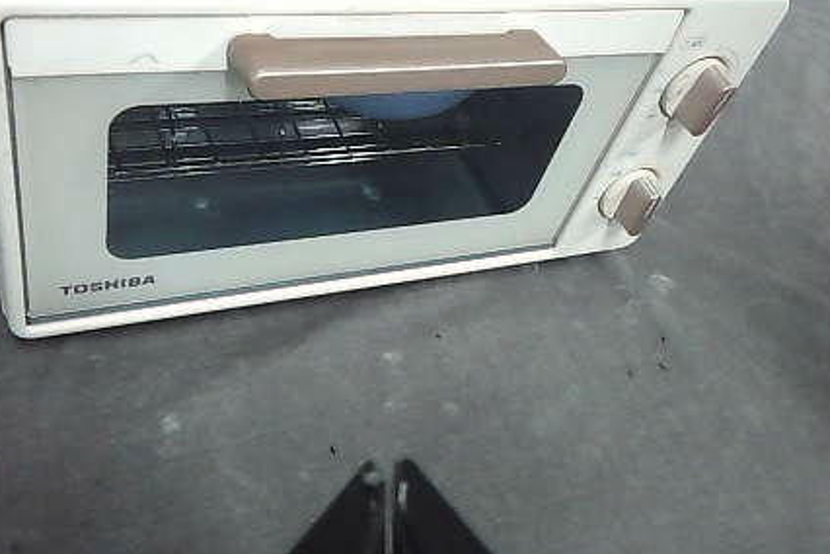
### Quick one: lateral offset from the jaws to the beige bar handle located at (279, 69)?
It comes to 40 mm to the left.

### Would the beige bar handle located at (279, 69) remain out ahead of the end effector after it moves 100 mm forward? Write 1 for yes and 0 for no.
1

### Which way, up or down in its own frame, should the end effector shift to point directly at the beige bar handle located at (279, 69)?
Go up.

